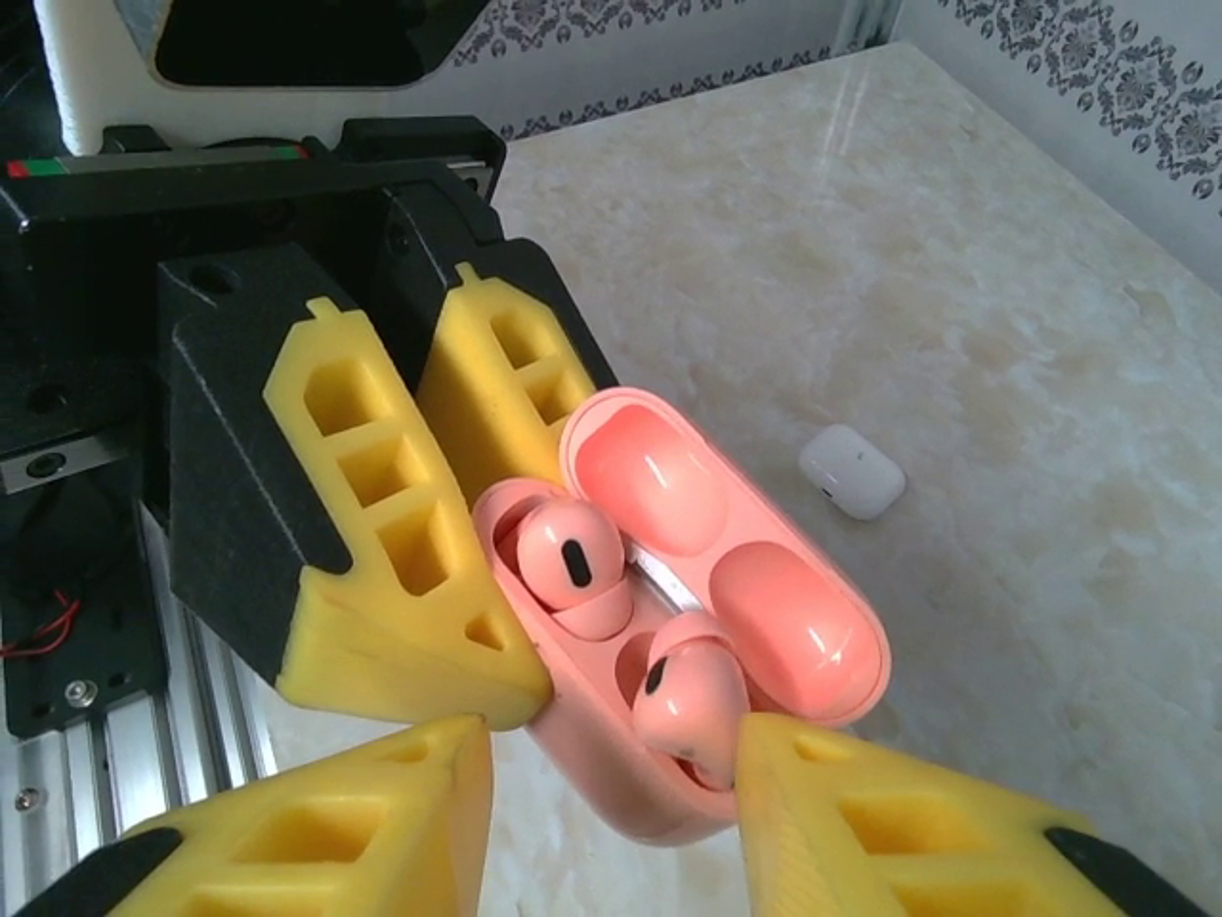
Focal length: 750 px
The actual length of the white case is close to 58 mm.
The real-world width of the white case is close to 41 mm.
